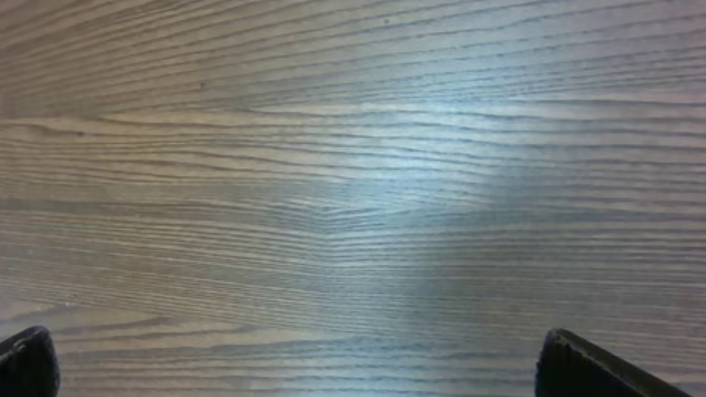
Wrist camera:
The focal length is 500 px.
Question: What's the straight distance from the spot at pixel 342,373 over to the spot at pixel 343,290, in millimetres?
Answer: approximately 59 millimetres

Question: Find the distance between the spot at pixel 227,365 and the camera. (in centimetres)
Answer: approximately 38 centimetres

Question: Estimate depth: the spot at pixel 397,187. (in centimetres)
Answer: approximately 35 centimetres

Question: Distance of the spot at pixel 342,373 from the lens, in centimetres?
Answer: approximately 36 centimetres

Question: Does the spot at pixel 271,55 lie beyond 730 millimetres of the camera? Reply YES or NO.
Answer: NO

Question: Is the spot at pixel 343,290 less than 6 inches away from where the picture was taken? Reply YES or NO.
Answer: NO

